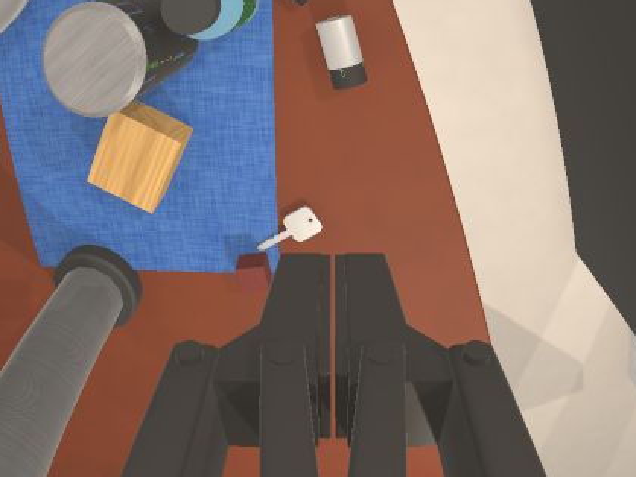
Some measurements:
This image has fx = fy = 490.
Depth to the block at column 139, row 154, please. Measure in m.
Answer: 0.349
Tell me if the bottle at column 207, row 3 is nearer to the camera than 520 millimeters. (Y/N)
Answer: Y.
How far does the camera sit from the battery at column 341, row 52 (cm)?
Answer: 32.3
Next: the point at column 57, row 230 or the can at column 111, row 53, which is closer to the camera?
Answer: can at column 111, row 53
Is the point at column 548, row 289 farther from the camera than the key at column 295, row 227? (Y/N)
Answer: Y.
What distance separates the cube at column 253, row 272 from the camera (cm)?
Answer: 41.3
